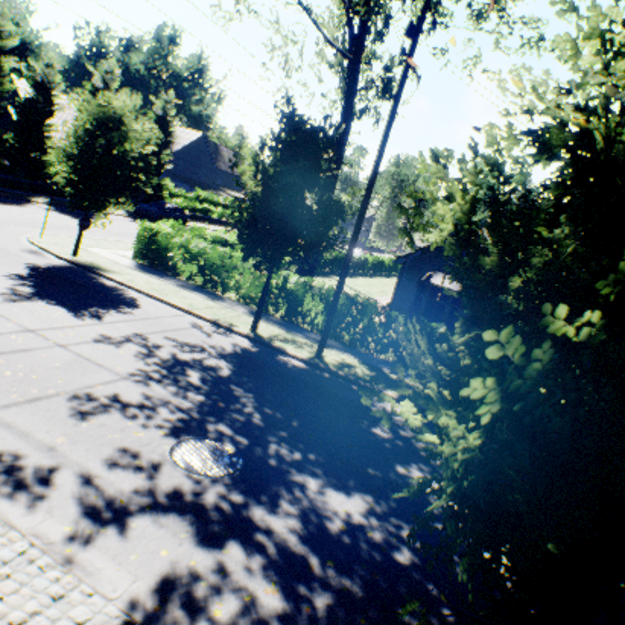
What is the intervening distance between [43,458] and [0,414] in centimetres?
132

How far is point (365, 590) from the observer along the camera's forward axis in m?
6.28

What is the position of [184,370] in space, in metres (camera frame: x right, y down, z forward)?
(-2.80, 1.22, 11.36)

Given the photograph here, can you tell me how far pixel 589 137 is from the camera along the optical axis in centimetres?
272

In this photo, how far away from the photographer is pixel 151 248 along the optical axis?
21290mm

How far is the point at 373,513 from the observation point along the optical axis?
7922mm

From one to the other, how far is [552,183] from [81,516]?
20.3 feet

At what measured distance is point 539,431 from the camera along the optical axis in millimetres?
2874

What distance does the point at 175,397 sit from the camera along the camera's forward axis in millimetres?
9898

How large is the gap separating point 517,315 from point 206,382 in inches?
345

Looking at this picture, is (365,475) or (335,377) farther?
(335,377)

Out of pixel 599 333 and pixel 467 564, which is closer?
pixel 599 333

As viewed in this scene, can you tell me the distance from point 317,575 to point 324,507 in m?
1.44

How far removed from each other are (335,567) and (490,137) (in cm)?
558

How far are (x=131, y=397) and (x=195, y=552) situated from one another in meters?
3.98

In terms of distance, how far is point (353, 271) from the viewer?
153 ft

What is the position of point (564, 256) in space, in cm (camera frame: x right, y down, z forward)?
(157, -35, 288)

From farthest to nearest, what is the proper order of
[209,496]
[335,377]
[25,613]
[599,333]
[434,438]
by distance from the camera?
[335,377] → [209,496] → [25,613] → [434,438] → [599,333]

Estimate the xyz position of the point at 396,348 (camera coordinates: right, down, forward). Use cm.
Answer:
(290, 116, 1656)

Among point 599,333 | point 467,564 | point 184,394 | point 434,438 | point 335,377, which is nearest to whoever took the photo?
point 599,333

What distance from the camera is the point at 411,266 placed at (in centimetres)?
2532

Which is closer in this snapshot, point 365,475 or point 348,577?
point 348,577

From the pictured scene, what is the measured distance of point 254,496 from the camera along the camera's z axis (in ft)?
24.6
